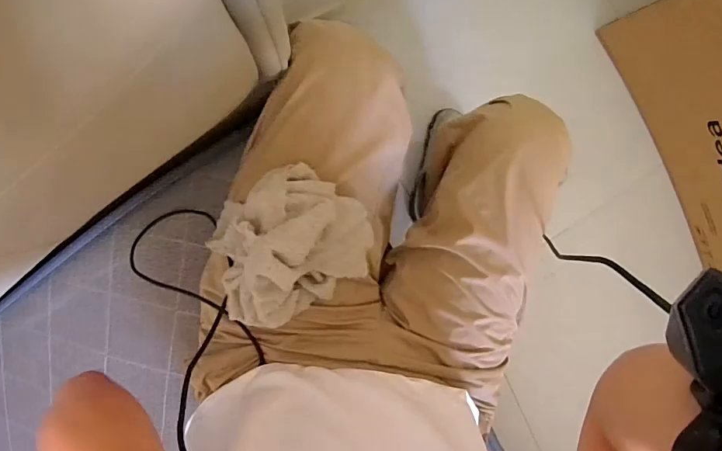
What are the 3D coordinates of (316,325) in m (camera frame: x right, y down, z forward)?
(-0.052, 0.118, 0.553)

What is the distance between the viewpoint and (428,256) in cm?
58.2

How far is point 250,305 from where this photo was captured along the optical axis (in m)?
0.483

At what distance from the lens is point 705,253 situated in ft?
3.627

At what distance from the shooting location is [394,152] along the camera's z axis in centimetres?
57.1

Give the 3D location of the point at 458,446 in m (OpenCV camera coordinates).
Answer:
(0.092, 0.199, 0.396)

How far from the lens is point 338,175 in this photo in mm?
518

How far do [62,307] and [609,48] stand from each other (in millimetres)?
1357

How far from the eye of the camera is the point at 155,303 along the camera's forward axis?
0.653 meters

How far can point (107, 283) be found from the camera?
640 mm

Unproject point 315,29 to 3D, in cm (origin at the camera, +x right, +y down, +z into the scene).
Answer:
(-4.9, -22.6, 51.4)

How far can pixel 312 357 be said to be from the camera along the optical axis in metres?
0.524

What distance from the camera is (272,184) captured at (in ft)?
1.518
